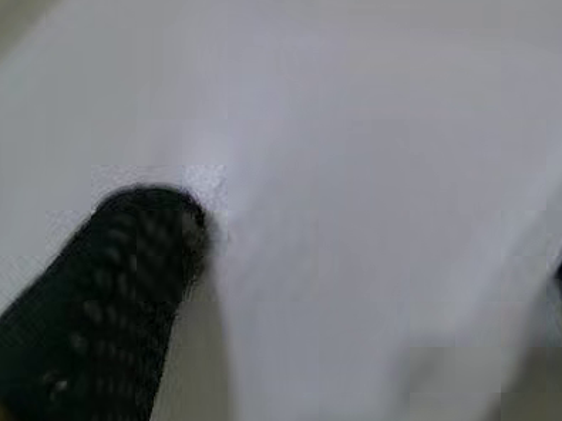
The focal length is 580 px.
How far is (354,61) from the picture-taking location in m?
0.12

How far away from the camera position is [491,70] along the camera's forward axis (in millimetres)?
106

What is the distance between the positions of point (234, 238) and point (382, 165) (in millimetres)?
33

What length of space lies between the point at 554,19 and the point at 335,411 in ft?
0.26

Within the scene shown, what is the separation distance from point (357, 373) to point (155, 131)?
2.65 inches

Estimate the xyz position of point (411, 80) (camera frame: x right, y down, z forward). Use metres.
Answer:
(0.026, -0.026, 0.114)

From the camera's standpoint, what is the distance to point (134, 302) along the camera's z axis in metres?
0.07

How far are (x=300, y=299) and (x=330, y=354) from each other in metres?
0.01

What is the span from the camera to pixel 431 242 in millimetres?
94

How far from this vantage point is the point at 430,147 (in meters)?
0.11

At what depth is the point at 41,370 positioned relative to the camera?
0.198 feet

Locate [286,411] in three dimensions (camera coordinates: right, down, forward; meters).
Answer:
(0.001, 0.032, 0.095)

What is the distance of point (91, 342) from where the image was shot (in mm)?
64

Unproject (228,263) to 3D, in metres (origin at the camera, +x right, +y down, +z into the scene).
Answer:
(-0.009, 0.009, 0.102)

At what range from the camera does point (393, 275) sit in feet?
0.31

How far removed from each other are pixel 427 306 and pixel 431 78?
0.156ft

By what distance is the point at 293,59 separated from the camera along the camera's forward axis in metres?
0.12
